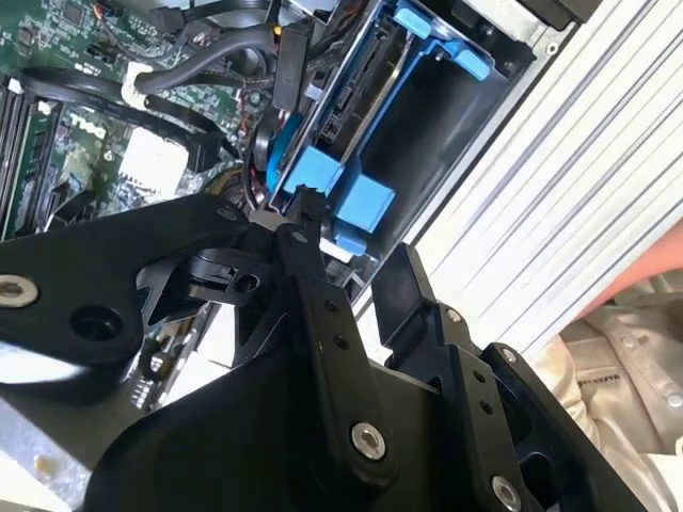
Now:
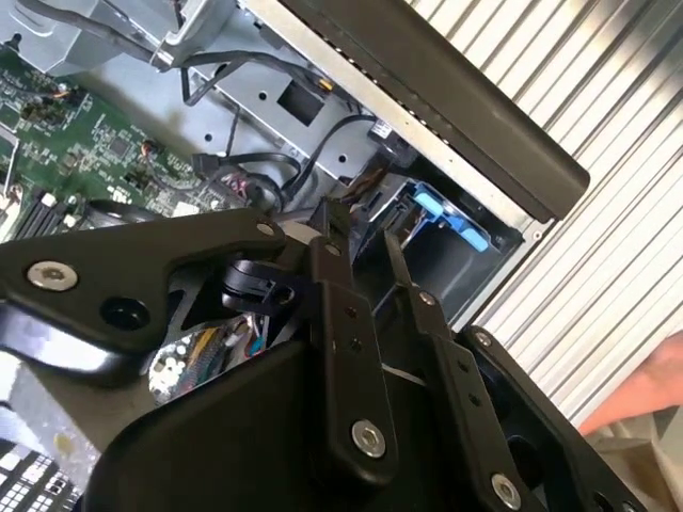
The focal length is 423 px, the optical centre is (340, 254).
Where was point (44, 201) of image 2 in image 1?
[11, 88]
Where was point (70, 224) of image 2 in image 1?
[46, 111]
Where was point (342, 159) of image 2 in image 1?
out of view
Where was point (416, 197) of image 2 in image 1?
[396, 17]
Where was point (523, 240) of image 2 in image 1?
[534, 58]
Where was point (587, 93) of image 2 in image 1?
out of view
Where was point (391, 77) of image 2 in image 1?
out of view
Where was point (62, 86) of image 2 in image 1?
out of view
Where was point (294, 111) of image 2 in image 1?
out of view
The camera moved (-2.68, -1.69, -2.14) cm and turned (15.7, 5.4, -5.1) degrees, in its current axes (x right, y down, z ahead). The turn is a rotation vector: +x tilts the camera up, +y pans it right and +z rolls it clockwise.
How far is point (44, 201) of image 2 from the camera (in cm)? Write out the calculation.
In image 1: (11, 88)
Lens distortion: small
Without the rotation = (11, 88) rotated by (-15.7, -5.4, 5.1) degrees = (-17, 174)
Disparity in x = -17 - 44 = -61 px
Pixels from centre = -17 - 340 = -357 px
Depth = (focal length × move right - pixels from centre × move ahead) / disparity = (423 × (-2.68) - (-357) × (-2.14)) / (-61) = (-1133.64 - 763.98) / (-61) = -1897.62 / (-61) = 31.1 cm
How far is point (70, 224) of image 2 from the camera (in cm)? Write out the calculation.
In image 1: (46, 111)
Lens distortion: small
Without the rotation = (46, 111) rotated by (-15.7, -5.4, 5.1) degrees = (13, 199)
Disparity in x = 13 - 70 = -57 px
Pixels from centre = 13 - 340 = -327 px
Depth = (focal length × move right - pixels from centre × move ahead) / disparity = (423 × (-2.68) - (-327) × (-2.14)) / (-57) = (-1133.64 - 699.78) / (-57) = -1833.42 / (-57) = 32.2 cm
